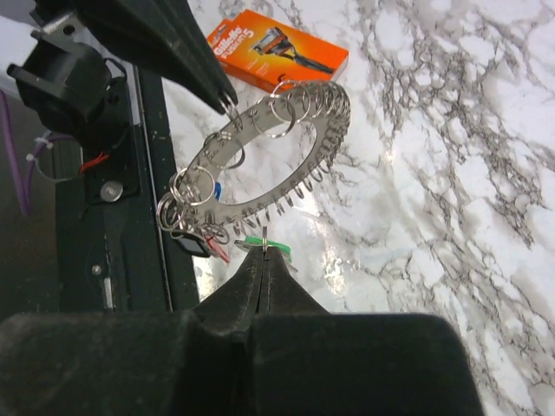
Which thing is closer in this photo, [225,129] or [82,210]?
[225,129]

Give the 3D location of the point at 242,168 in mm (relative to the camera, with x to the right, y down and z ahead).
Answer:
(-49, -54, 443)

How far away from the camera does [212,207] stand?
8.75 inches

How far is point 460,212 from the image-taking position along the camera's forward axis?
401mm

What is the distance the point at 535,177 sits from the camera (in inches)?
16.10

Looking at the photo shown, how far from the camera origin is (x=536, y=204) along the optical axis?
397 mm

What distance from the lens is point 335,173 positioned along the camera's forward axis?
0.43m

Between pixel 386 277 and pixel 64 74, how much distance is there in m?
0.40

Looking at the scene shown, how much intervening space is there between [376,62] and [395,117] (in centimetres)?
9.6

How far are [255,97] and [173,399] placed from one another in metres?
0.48

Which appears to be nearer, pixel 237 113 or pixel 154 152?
pixel 237 113

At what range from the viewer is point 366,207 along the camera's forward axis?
412 mm

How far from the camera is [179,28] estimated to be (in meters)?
0.15

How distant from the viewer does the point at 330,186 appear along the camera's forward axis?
425 millimetres

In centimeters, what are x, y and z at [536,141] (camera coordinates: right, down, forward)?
(32.5, -8.6, 42.6)

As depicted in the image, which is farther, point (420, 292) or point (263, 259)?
point (420, 292)

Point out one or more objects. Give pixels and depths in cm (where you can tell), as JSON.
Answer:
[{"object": "red key", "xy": [220, 250]}, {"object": "orange razor box", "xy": [277, 54], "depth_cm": 47.7}, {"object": "blue key", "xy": [217, 189]}]

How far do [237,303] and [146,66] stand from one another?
0.15 m
